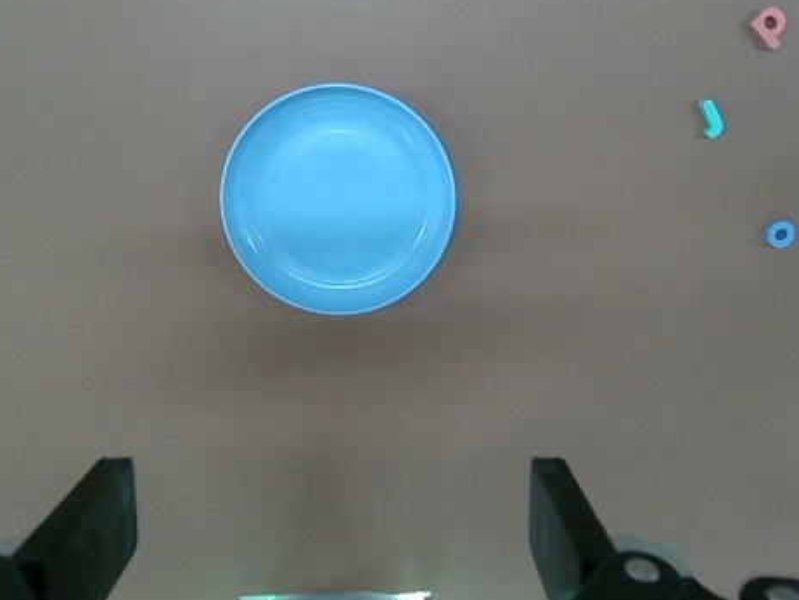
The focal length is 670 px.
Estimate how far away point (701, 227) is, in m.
0.597
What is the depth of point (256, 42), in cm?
55.8
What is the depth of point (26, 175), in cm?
57.7
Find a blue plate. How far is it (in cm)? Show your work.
Position in the image: (339, 189)
Edge pixels: (222, 198), (453, 198)
Size in pixels = 453 - 222 = 231 px
Physical size ≈ 19.5 cm
Distance = focal length · physical size / size in pixels = 670 · 19.5 / 231 = 56.6 cm
